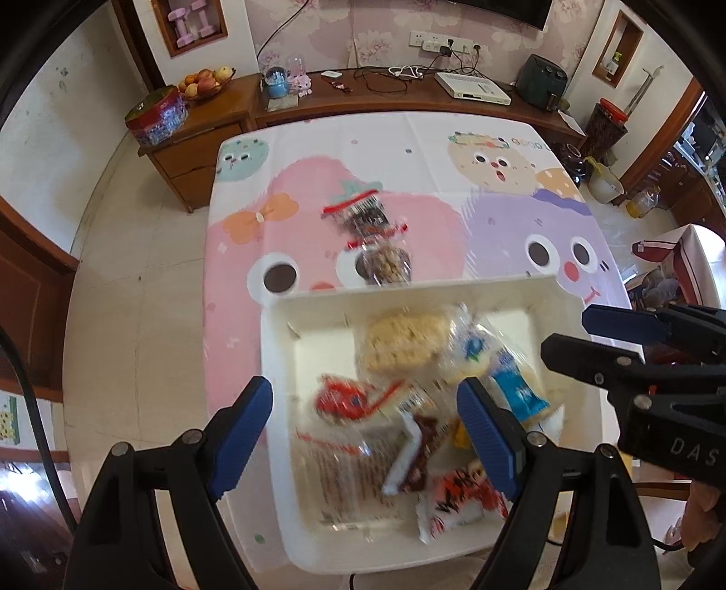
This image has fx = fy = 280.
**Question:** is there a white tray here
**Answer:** yes

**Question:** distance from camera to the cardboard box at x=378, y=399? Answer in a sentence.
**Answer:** This photo doesn't show any cardboard box.

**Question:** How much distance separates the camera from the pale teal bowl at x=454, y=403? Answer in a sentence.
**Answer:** I can't find the pale teal bowl in this picture.

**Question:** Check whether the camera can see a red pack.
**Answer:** yes

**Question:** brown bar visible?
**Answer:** yes

